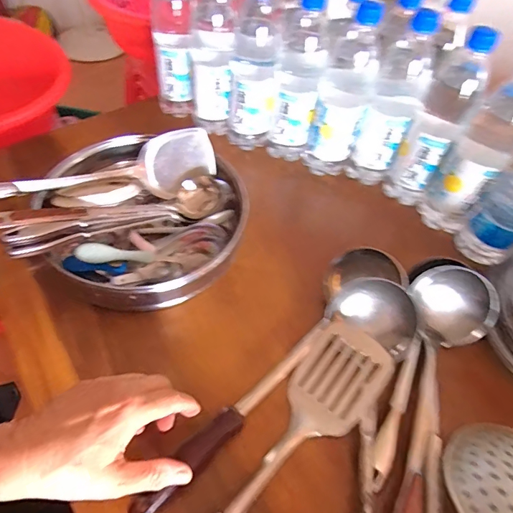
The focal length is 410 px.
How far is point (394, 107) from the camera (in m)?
0.52
